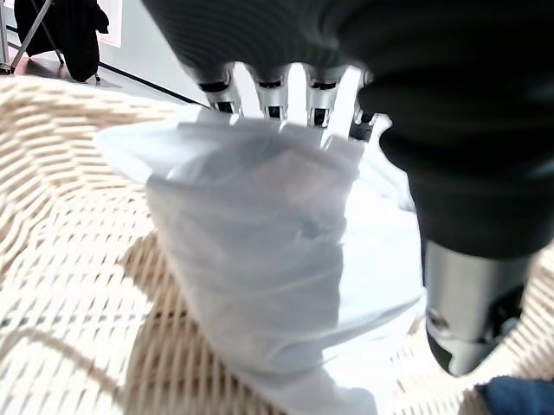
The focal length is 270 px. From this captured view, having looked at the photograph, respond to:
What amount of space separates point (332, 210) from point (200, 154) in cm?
7.0

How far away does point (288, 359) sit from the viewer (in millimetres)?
144

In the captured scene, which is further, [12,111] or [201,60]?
[12,111]

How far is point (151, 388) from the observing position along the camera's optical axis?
129mm

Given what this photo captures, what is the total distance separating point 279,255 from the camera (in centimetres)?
13.9

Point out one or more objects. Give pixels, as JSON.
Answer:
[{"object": "white cloth", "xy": [260, 260]}]

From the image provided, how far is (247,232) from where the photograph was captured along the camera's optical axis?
0.440 ft

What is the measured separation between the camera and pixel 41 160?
0.524 ft

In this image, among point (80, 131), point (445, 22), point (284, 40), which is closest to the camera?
point (445, 22)

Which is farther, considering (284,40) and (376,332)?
(376,332)

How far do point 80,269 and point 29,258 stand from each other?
0.026 metres

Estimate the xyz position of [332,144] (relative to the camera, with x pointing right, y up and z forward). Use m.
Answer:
(0.024, 0.037, 0.129)

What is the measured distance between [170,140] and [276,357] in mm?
122

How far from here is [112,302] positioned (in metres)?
0.150

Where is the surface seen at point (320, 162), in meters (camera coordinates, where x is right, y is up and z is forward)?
(0.018, 0.029, 0.131)

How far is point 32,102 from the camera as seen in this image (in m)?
0.147

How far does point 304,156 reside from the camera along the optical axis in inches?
5.12

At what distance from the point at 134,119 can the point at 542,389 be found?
0.958ft
